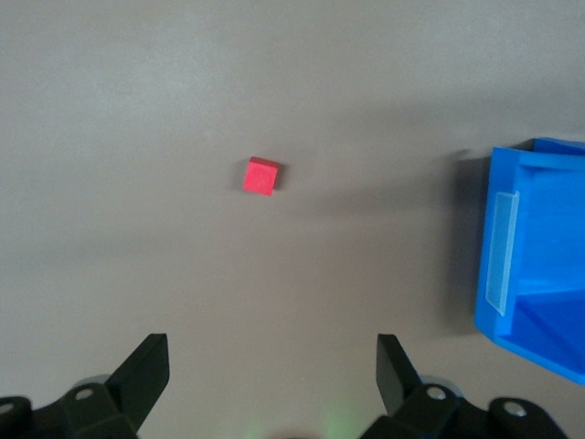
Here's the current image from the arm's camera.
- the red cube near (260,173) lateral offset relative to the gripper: left by 1 in
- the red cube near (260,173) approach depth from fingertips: 10 in
